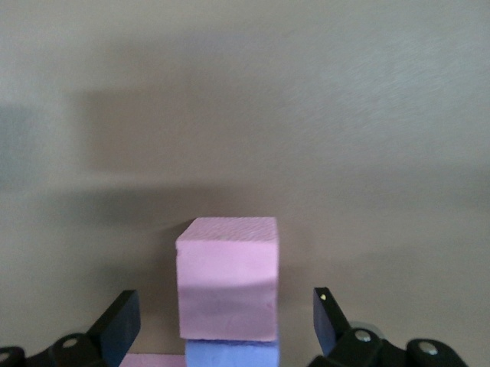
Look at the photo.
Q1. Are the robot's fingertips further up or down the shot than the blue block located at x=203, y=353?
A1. up

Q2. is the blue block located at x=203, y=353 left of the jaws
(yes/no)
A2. yes

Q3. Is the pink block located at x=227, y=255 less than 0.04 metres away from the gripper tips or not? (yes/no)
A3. yes

